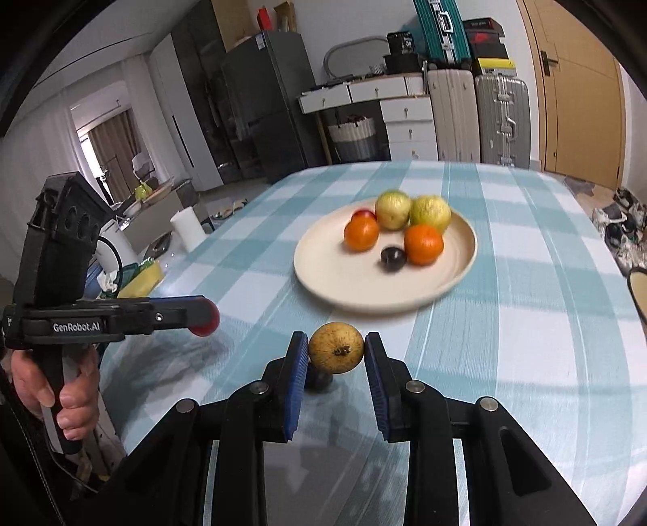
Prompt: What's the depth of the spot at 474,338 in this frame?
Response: 0.171 metres

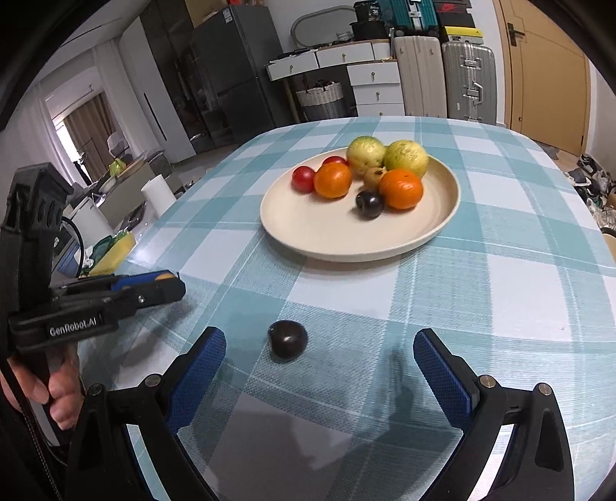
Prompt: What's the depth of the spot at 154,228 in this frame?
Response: 0.349 metres

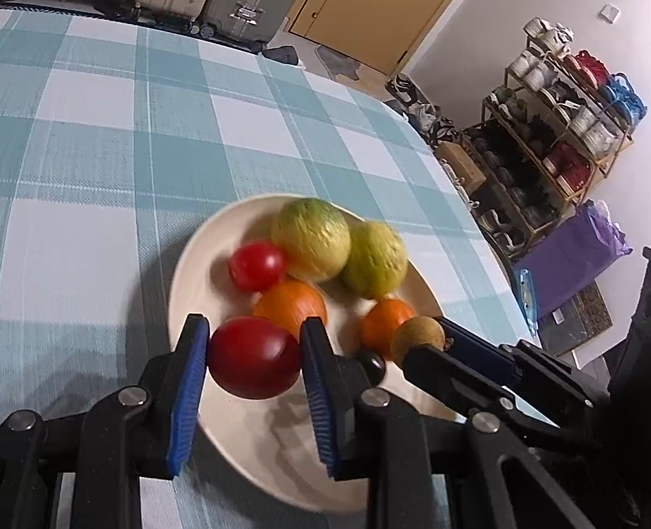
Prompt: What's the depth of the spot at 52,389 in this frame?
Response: 0.124 metres

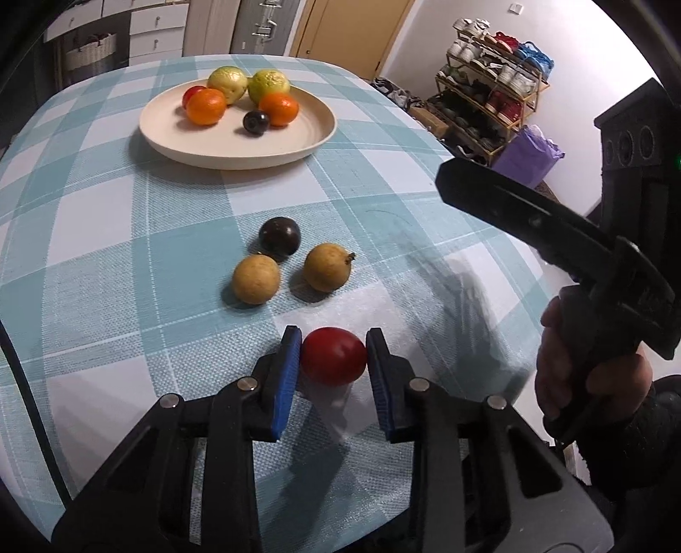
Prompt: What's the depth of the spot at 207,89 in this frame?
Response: 0.188 metres

